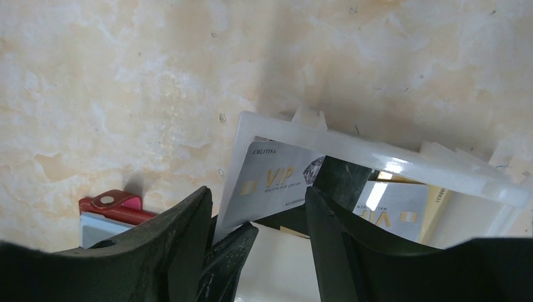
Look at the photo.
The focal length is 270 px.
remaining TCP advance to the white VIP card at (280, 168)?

Estimated 1.7 cm.

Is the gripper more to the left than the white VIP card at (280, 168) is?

yes

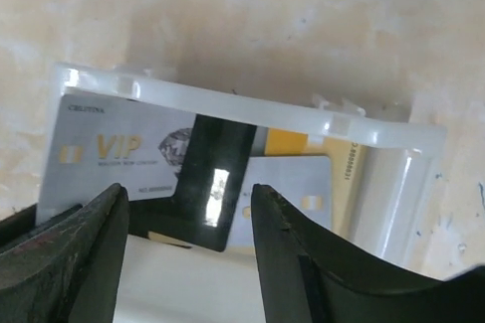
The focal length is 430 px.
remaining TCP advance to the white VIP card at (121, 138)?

Estimated 5.4 cm.

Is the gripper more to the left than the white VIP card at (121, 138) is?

no

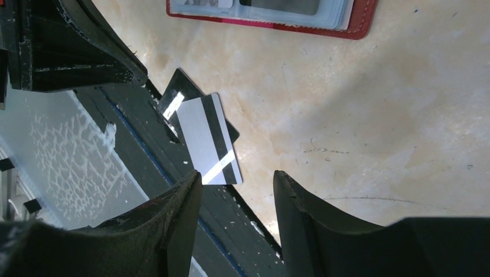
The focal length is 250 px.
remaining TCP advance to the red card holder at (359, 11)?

Estimated 6.2 cm.

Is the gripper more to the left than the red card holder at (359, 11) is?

yes

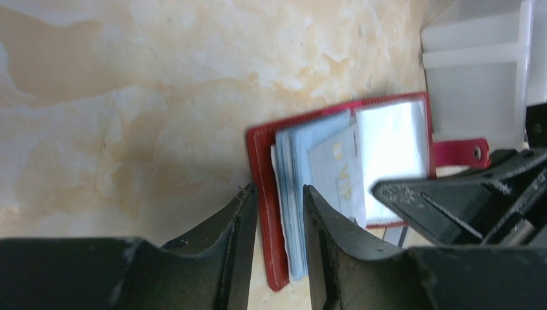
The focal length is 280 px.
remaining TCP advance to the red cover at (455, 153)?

Estimated 5.1 cm.

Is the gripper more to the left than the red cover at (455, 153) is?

yes

